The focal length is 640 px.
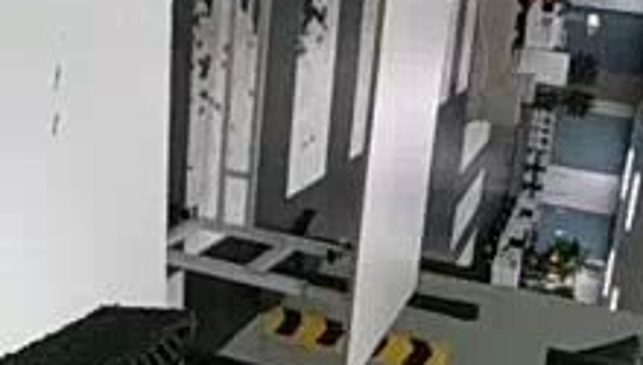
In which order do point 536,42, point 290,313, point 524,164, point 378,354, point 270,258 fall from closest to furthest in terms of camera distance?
point 270,258 < point 378,354 < point 290,313 < point 536,42 < point 524,164

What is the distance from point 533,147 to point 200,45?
950.3 centimetres

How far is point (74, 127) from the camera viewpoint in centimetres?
54.8

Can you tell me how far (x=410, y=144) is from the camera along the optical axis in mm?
1595

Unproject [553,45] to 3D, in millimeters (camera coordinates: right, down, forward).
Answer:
(3393, -2004, 8754)

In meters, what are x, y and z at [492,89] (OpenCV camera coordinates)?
(1.828, -0.997, 6.550)

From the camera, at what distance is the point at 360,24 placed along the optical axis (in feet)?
10.453

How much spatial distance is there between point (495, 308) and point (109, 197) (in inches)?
99.67

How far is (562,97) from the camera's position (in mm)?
10092

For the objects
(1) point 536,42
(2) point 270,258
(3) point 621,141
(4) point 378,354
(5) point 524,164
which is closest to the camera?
(2) point 270,258

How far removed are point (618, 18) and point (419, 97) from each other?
9.577 meters

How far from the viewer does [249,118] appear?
233.8 centimetres

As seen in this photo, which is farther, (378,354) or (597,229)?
(597,229)

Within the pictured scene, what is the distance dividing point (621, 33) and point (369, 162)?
9.863 metres

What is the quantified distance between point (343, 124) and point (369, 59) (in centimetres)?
44.3

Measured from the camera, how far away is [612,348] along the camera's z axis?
1.868 metres

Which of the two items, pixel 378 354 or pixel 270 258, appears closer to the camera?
pixel 270 258

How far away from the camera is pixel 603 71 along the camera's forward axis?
32.089ft

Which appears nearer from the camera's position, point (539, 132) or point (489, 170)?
point (489, 170)

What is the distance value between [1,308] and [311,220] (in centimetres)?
254.3

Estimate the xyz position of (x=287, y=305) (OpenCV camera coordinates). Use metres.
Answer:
(-0.128, 0.520, 2.852)

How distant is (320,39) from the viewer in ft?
9.081

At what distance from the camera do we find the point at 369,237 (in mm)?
1399
